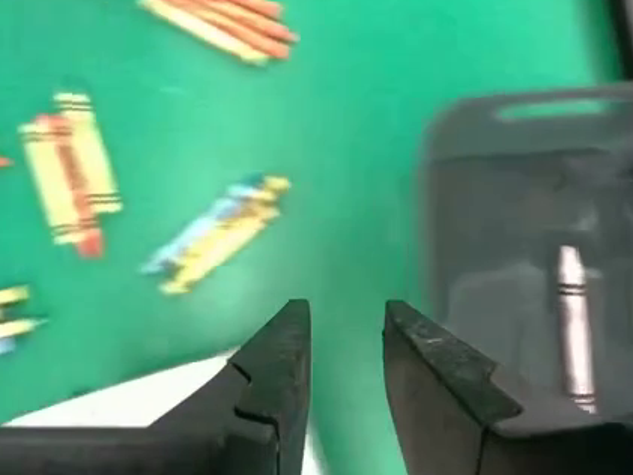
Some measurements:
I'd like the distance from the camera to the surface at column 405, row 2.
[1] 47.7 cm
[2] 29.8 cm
2
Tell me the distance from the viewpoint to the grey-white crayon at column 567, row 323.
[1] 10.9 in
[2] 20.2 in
1
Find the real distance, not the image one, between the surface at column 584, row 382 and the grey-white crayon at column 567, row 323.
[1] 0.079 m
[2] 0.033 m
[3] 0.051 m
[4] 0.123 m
2
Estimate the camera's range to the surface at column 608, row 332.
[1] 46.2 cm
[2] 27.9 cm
2
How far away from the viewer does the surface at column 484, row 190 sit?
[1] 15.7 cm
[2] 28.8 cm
2
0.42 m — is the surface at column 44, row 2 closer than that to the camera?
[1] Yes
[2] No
1
